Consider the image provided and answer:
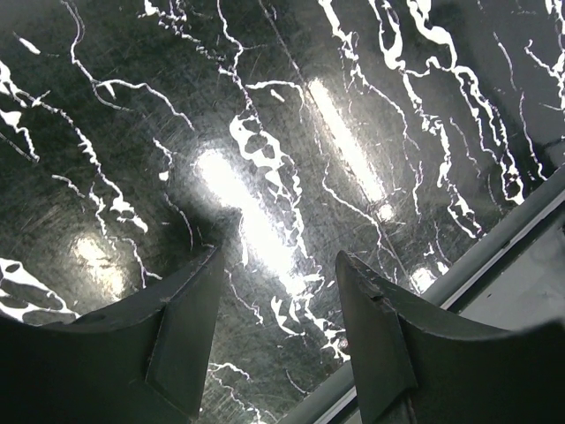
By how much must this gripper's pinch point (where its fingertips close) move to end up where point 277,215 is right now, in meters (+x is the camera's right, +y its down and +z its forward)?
(-0.002, -0.019, 0.091)

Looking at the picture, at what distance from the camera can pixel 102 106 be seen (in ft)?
0.644

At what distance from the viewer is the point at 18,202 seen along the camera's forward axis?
0.188 m

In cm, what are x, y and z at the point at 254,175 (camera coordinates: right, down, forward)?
(-2.0, -2.7, 23.1)

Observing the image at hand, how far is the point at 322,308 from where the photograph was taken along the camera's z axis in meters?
0.260

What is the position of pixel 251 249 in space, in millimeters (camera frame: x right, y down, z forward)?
(-22, 23, 236)

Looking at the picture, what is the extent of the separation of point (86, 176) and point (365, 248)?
19.7cm

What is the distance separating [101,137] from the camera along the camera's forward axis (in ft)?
0.650

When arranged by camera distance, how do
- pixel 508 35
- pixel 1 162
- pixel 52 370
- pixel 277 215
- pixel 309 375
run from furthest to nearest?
pixel 508 35 → pixel 309 375 → pixel 277 215 → pixel 1 162 → pixel 52 370

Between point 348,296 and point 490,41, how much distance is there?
0.915ft

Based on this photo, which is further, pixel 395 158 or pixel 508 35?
pixel 508 35

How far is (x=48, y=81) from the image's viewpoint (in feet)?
0.611

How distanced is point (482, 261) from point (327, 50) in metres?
0.232

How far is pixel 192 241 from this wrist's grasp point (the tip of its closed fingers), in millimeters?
93

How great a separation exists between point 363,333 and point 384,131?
192 mm

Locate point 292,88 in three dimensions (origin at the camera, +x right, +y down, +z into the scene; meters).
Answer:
(0.006, -0.086, 0.233)

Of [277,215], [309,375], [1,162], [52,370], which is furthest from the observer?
[309,375]

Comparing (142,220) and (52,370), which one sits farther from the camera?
(142,220)

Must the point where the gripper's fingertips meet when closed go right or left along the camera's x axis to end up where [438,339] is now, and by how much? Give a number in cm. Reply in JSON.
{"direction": "right", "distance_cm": 2.7}

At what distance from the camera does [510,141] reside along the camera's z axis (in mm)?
308

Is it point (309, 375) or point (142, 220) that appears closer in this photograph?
point (142, 220)

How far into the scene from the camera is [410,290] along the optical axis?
28.8cm

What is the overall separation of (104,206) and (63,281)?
0.163 ft

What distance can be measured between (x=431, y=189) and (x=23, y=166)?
0.924 ft

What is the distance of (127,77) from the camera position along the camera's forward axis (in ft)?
0.653

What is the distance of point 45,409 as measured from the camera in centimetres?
4.6

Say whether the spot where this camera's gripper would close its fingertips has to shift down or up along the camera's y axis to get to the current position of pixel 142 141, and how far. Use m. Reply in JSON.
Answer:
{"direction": "up", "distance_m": 0.063}
